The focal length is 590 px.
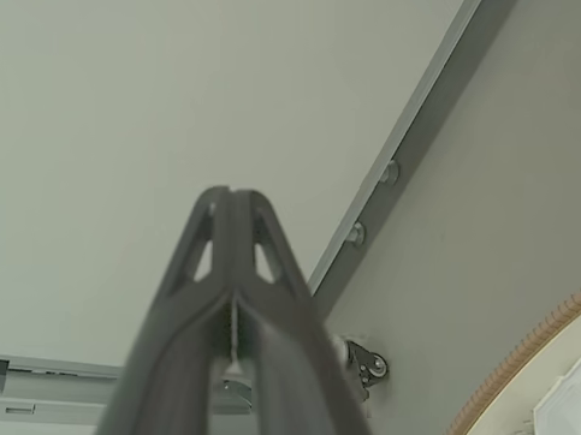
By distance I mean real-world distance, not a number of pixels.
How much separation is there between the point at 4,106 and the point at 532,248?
0.583m

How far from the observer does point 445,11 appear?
0.674 m

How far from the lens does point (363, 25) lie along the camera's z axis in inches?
26.00

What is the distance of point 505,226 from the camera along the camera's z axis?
0.682m

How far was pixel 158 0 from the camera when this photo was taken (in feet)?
1.916

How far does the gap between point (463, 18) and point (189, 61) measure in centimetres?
31.9

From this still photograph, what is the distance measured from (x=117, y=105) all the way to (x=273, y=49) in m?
0.189

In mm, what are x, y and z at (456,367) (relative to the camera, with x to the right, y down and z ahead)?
(186, 168, 717)

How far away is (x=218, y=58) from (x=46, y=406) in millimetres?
511

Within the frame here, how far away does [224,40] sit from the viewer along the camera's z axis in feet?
2.066

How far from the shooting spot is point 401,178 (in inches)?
33.96

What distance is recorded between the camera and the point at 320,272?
89.7 cm

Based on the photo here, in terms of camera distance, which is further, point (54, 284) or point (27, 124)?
point (54, 284)

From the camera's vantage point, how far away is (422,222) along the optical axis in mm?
805

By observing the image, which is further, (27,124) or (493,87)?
(493,87)

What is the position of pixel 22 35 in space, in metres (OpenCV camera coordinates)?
(-0.278, -0.189, 0.569)

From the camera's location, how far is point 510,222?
0.676 meters

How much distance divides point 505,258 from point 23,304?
61.6cm

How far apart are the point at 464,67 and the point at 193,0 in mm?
371

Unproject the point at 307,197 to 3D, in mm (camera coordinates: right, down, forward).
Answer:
(22, -27, 798)
